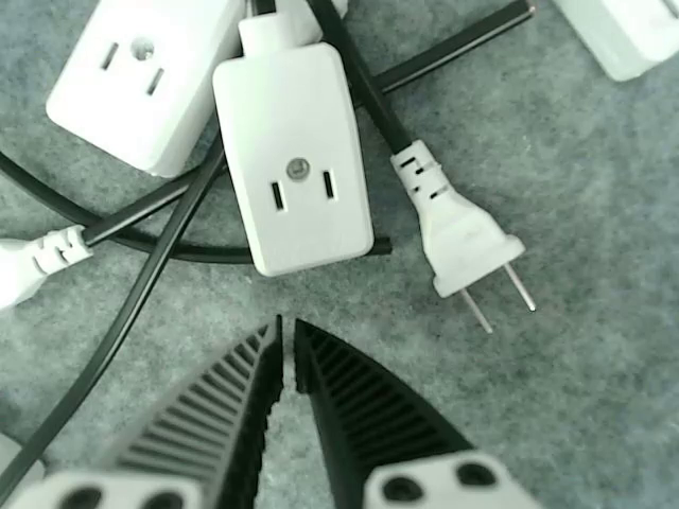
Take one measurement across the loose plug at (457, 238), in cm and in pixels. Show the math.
Real span ≈ 1.9 cm
Edge pixels: (431, 265), (485, 211)
Span in pixels = √((485 − 431)² + (265 − 211)²) = 76 px
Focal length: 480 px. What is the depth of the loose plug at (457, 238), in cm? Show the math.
Distance = focal length × real span / span in pixels = 480 × 1.9 / 76 = 12.0 cm
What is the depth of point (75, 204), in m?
0.14
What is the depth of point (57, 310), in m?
0.14
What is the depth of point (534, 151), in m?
0.13
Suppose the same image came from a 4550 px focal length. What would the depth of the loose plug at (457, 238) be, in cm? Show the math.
Distance = focal length × real span / span in pixels = 4550 × 1.9 / 76 = 113.8 cm
